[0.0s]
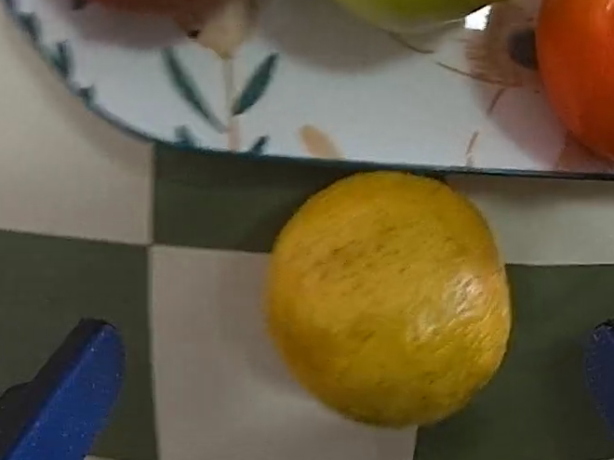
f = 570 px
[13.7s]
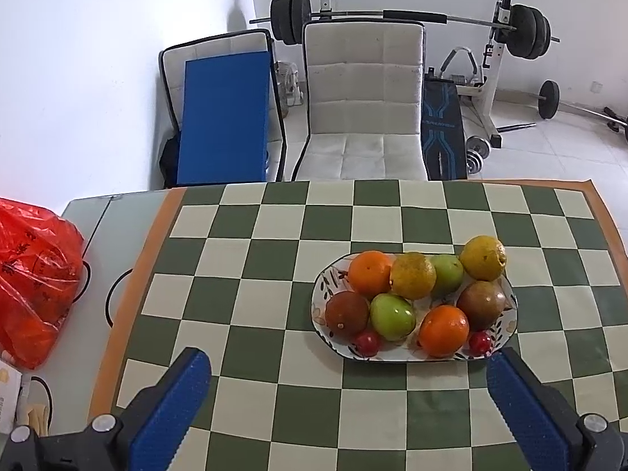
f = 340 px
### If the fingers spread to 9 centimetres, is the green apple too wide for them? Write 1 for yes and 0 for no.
0

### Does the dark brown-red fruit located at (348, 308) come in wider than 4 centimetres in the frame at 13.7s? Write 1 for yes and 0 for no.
1

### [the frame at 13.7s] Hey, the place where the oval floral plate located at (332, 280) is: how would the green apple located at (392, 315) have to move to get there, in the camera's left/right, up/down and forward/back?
7.1 centimetres left; 3.5 centimetres up; 7.4 centimetres forward.

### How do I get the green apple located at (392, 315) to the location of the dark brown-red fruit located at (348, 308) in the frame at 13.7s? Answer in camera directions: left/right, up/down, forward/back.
5.0 centimetres left; 0.8 centimetres up; 0.5 centimetres forward.

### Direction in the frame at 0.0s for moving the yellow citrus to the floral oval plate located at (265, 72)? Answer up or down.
Up.

